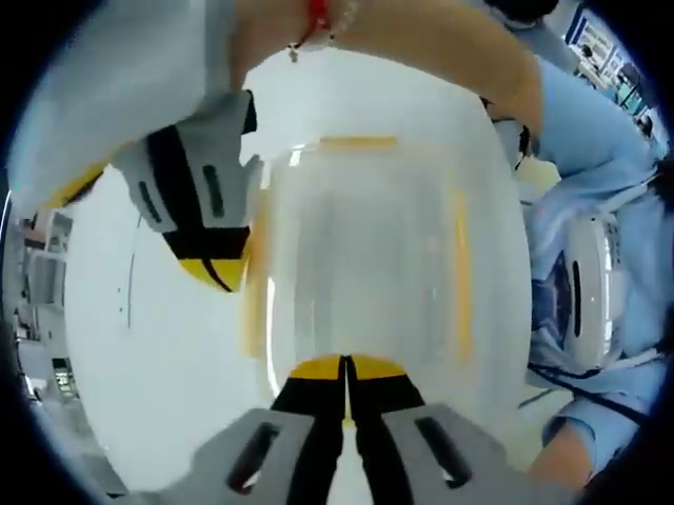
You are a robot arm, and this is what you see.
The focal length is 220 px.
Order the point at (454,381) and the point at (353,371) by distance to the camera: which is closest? Closer: the point at (353,371)
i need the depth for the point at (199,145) Estimated at 6.8 cm.
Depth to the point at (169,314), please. Looks like 21.9 cm.
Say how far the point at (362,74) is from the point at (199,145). About 33.6 cm, straight-line.
